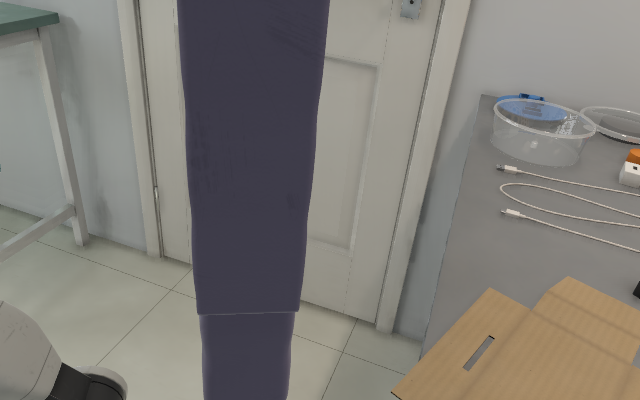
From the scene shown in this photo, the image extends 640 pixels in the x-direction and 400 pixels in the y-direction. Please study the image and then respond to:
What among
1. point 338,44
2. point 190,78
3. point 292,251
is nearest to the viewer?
point 190,78

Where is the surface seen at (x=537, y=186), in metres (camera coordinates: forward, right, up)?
(0.721, 0.323, 0.020)

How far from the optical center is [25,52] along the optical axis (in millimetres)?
1504

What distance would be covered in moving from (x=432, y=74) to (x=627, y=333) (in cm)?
75.6

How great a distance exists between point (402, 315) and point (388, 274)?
6.36 inches

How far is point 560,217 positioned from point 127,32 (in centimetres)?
118.6

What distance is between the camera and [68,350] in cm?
136.1

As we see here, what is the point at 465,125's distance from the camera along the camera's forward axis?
114.4cm

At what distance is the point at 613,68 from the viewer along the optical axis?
3.235ft

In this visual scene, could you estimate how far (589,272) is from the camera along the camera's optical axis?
55.6cm

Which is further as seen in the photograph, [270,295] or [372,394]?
[372,394]

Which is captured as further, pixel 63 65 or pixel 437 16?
pixel 63 65

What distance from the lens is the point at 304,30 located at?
0.269 feet

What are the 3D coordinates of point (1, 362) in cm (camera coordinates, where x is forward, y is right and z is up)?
(64.1, -42.1, -21.5)

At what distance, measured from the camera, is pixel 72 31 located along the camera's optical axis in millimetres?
1405

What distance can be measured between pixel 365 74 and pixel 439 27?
8.05 inches

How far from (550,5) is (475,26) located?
0.479 feet

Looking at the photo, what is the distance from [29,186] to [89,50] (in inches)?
27.01

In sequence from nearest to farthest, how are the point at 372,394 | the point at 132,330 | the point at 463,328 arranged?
the point at 463,328 → the point at 372,394 → the point at 132,330

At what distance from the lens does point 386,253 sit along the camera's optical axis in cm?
139.9

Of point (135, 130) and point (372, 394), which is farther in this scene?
point (135, 130)

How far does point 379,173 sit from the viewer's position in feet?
4.21

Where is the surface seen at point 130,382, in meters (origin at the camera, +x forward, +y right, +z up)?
(1.292, -0.505, -0.487)
